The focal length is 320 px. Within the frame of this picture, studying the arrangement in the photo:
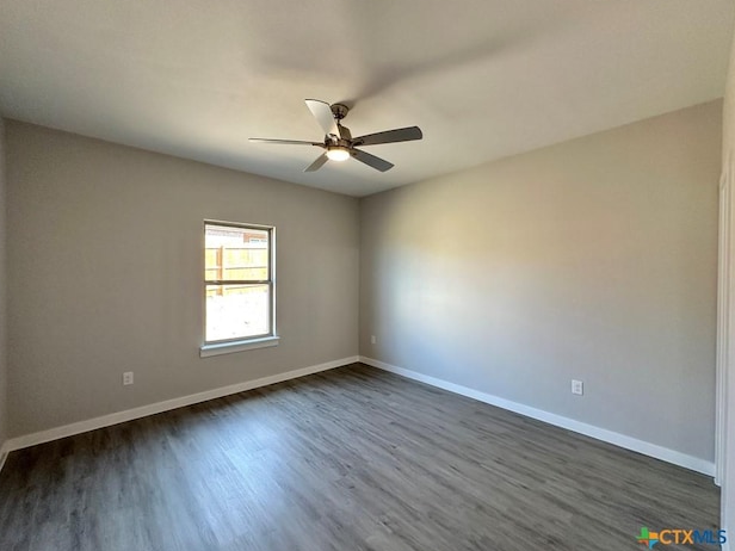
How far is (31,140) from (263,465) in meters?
3.20

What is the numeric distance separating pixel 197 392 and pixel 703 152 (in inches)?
193

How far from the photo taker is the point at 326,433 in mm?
2794

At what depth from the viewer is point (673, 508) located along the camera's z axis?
6.29 ft

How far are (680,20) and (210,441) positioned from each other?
398cm

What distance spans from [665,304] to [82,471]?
4439 mm

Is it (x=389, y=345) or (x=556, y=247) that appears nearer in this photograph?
(x=556, y=247)

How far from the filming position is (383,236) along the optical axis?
466cm

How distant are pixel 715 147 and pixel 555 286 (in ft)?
4.64

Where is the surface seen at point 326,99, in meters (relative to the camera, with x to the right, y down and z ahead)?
(-0.29, -1.22, 2.21)

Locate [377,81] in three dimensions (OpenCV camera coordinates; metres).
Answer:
(0.06, -1.22, 2.02)

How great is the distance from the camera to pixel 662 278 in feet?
8.07

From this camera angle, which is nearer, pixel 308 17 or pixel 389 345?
pixel 308 17

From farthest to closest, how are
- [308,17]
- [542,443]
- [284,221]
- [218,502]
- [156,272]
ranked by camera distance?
[284,221], [156,272], [542,443], [218,502], [308,17]

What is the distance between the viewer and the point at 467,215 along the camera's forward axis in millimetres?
3698

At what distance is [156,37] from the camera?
164cm

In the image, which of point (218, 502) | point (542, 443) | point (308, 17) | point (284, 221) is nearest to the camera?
point (308, 17)

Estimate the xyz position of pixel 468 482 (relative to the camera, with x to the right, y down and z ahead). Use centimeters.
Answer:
(68, 140, 215)

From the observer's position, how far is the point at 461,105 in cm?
231

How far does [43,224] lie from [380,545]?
3.46 metres

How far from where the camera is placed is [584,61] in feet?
6.05

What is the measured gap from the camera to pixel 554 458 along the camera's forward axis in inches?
96.3

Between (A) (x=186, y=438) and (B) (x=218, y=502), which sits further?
(A) (x=186, y=438)
